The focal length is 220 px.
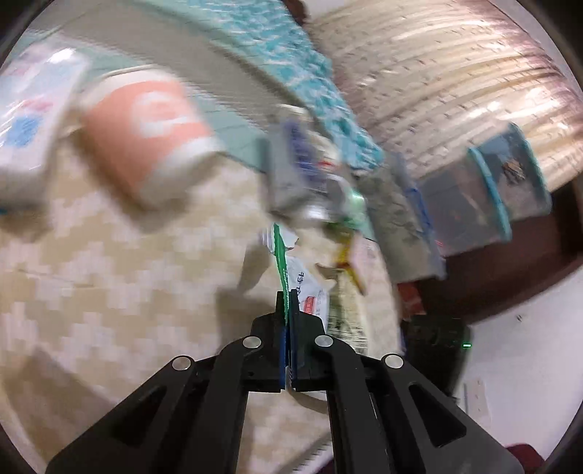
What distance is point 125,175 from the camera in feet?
0.27

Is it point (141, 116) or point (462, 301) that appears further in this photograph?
point (462, 301)

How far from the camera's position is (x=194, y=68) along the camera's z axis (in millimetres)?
204

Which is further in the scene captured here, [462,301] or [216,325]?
[462,301]

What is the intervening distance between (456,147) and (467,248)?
0.84 m

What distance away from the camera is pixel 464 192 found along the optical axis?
0.59 m

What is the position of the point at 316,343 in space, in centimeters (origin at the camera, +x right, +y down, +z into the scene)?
(1.1, 3.8, 8.0)

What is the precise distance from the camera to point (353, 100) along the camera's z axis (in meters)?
1.37

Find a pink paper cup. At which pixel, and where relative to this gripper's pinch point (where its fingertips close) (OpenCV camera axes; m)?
[149,134], offset (-0.063, -0.086, -0.051)

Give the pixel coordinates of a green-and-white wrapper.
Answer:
[292, 269]

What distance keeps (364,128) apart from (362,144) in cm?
62.0

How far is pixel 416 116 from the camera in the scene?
3.623 ft

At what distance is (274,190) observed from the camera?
206mm

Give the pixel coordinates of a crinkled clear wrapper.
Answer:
[346,306]

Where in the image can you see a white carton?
[32, 119]

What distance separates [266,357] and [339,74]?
6.419ft

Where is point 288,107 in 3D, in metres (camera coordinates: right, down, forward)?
(0.003, -0.215, 0.303)

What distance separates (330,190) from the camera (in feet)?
0.92

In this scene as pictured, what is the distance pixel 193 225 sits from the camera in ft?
0.46

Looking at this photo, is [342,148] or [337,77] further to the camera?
[337,77]

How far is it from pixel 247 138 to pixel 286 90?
10.97 inches
